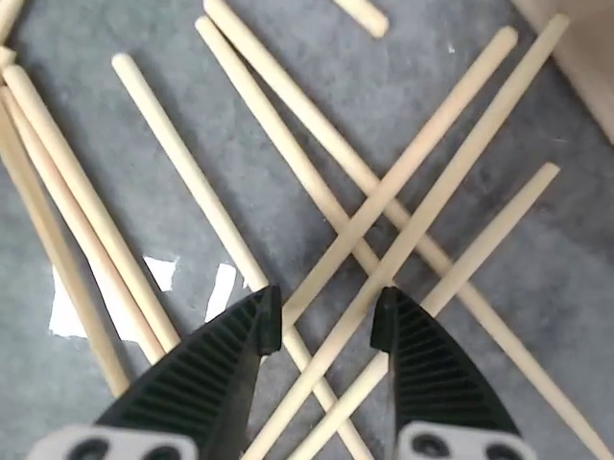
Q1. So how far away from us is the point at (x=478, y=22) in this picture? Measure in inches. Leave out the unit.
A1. 4.8

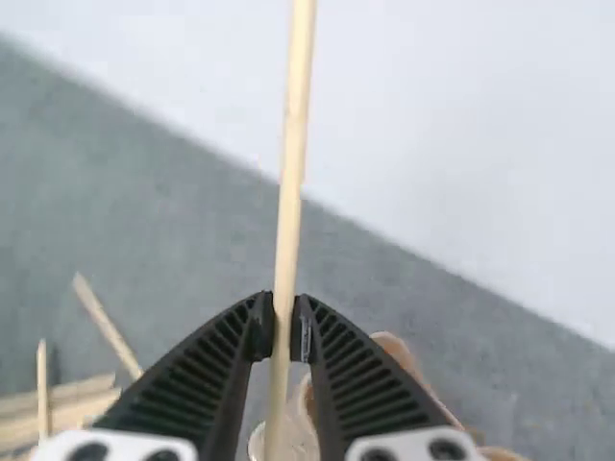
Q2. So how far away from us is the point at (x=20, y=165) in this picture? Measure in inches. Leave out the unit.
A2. 16.0

